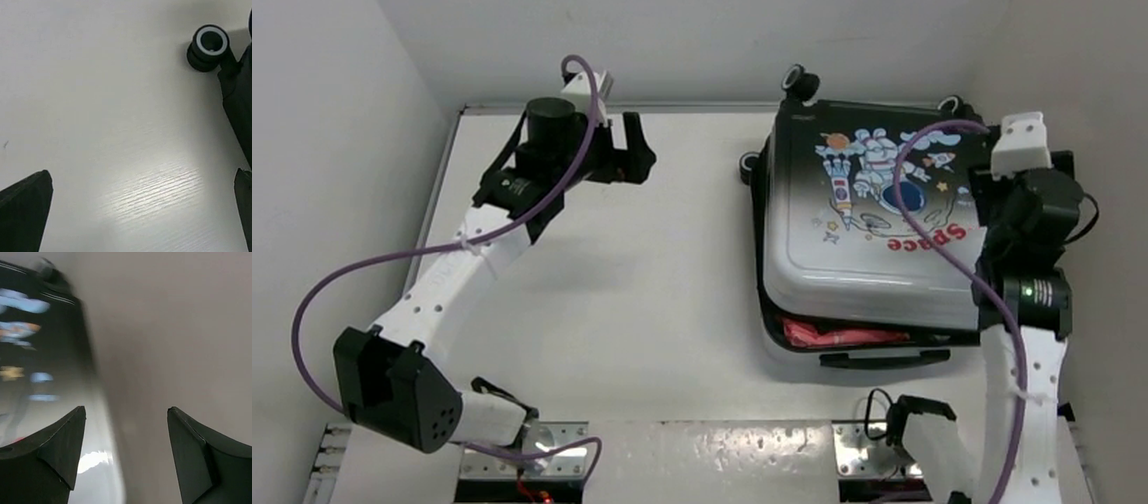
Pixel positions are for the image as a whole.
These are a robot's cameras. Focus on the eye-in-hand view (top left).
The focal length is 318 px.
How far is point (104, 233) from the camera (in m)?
0.398
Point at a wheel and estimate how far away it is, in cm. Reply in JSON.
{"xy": [208, 42], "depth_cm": 46.3}
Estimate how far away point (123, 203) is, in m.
0.413
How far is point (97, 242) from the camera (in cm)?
39.3
